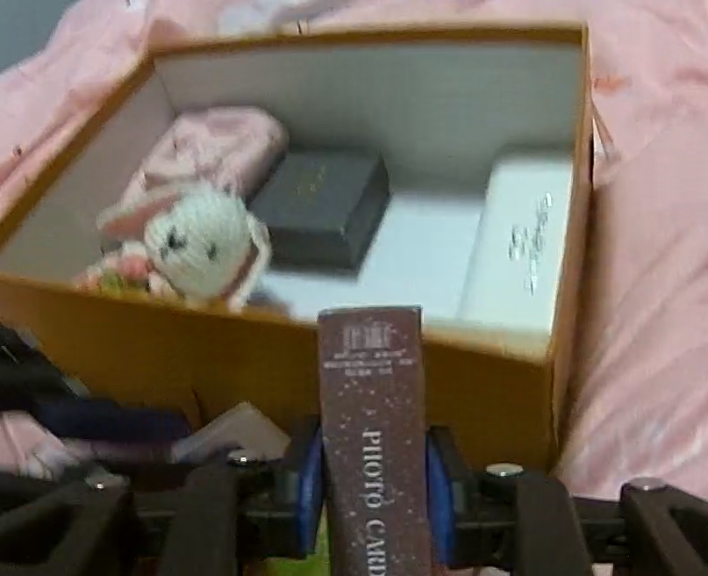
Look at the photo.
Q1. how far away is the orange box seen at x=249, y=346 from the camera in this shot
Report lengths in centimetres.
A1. 24.7 cm

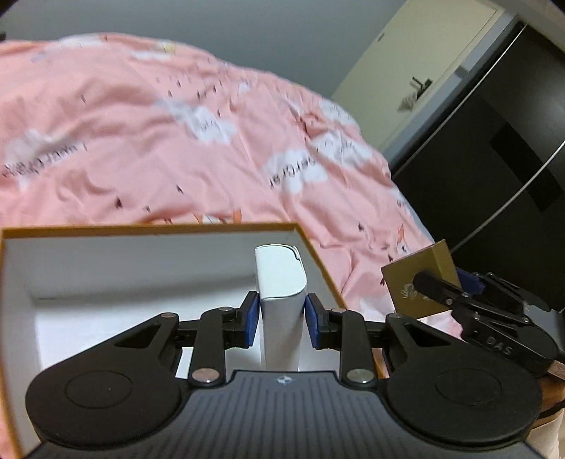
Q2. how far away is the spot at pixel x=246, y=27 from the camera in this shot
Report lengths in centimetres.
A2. 146.9 cm

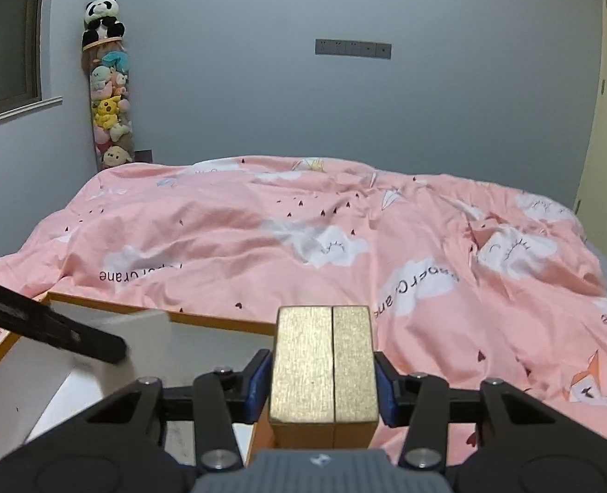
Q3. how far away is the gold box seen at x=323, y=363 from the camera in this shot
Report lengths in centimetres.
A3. 11.7 cm

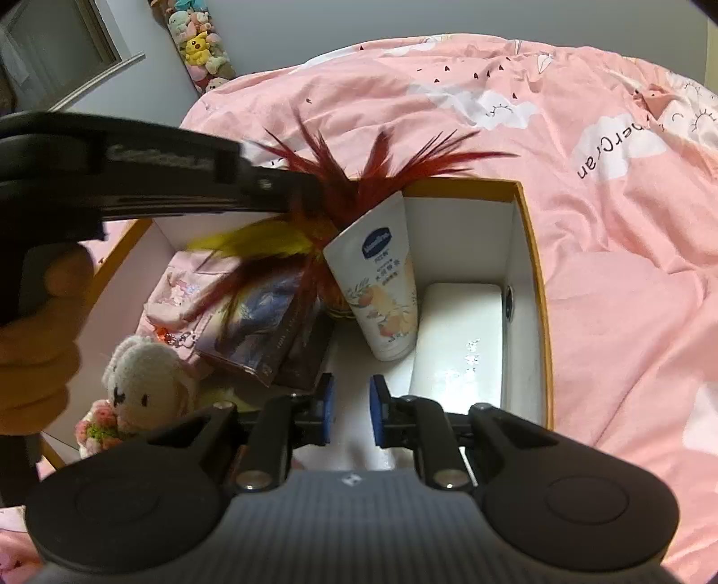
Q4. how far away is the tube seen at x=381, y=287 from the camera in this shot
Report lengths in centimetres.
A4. 18.6 cm

